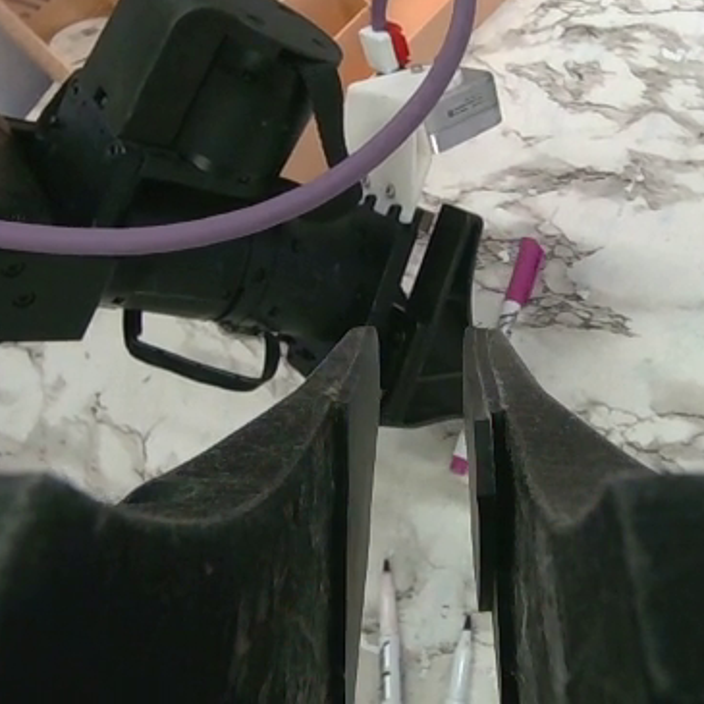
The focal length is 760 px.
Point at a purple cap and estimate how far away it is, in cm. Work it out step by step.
Location: (527, 265)
Opposite edges: (517, 303), (535, 240)
Span in pixels = sqrt((535 - 517)^2 + (303 - 240)^2) = 66 px
True span ≈ 4.0 cm
Depth = focal length * true span / span in pixels = 760 * 4.0 / 66 = 46.1 cm
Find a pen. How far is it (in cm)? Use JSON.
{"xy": [463, 658], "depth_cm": 35.7}
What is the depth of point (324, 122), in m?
0.269
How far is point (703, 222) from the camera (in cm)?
43.7
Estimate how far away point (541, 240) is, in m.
0.458
